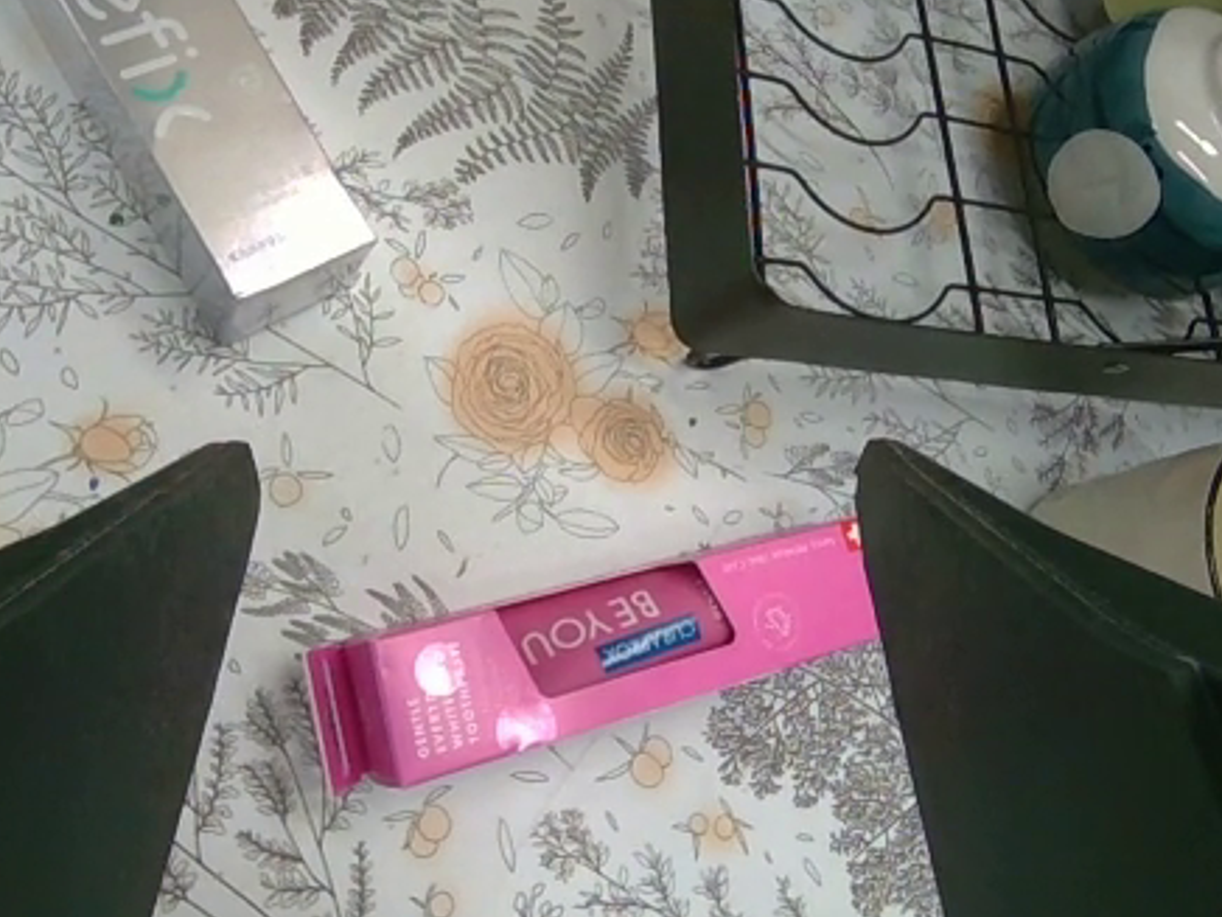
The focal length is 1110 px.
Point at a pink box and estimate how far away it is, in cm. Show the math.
Position in the image: (589, 660)
Edges: (575, 587), (609, 723)
Size in pixels = √((609 - 575)² + (723 - 587)²) = 140 px
True size ≈ 3.8 cm
Depth = focal length × true size / size in pixels = 1110 × 3.8 / 140 = 30.1 cm
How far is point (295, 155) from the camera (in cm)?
29.9
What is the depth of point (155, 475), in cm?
12.6
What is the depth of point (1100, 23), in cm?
48.9
